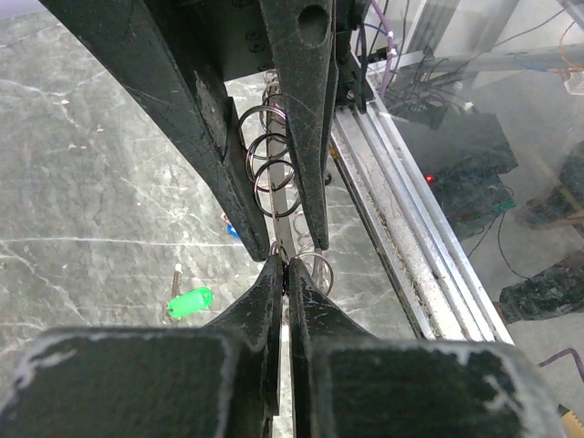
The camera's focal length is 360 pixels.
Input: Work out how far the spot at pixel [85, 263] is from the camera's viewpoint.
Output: Around 41.1 cm.
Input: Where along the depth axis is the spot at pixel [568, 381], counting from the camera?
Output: About 37.8 cm.
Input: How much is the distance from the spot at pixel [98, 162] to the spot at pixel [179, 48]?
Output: It comes to 42.8 cm.
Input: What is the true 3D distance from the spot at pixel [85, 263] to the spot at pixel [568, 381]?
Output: Somewhere around 55.1 cm.
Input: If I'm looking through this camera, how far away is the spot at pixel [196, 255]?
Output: The spot at pixel [196, 255] sits about 41.6 cm away.
